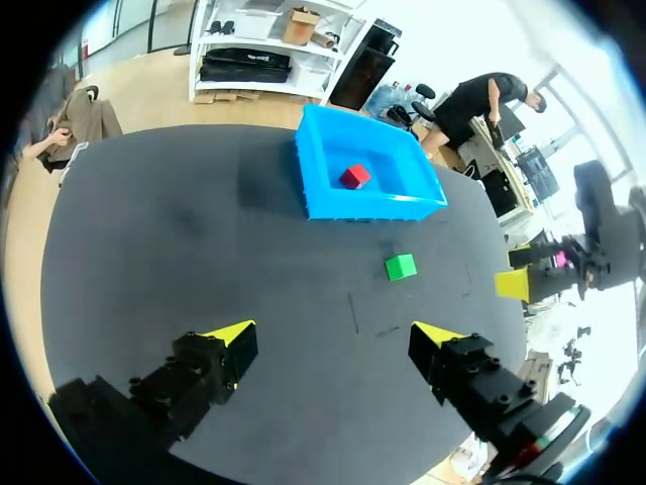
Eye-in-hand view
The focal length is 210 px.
Between pixel (431, 301) and pixel (306, 163), the object deeper in the scene is pixel (431, 301).
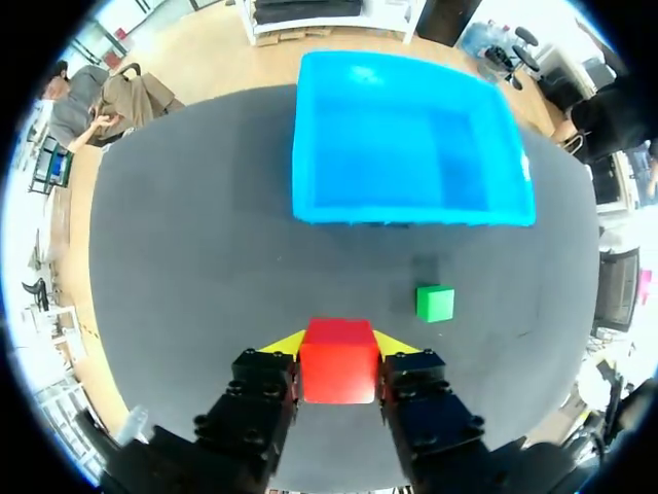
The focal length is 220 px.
Between pixel (430, 311) and pixel (472, 250), the object deeper in the scene is pixel (472, 250).
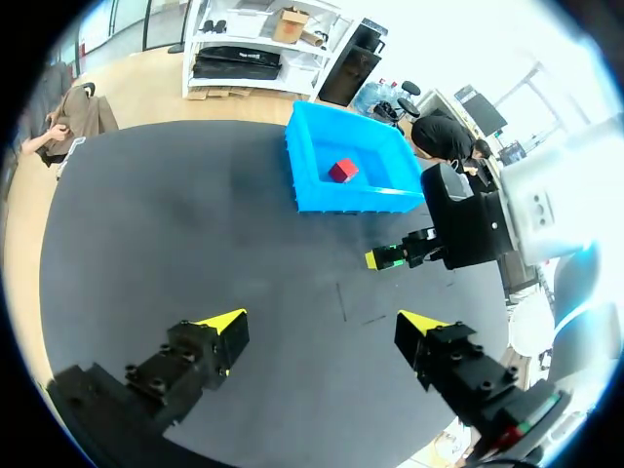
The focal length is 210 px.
Between pixel (404, 228) and pixel (393, 192), the object deeper in the scene is pixel (404, 228).
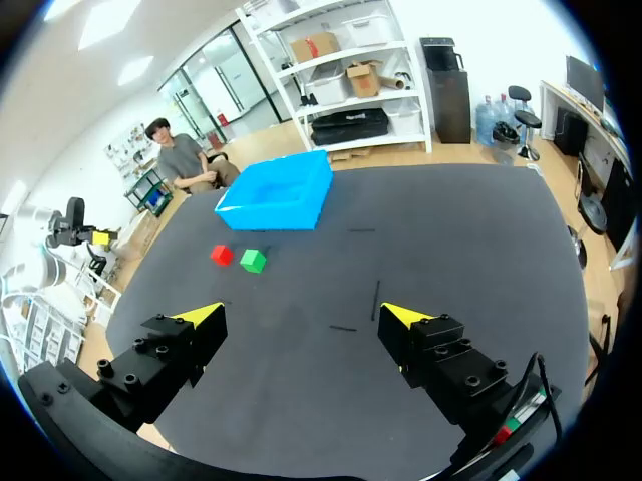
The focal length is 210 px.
Between pixel (144, 267) and pixel (169, 320), the object deeper in the scene is pixel (144, 267).
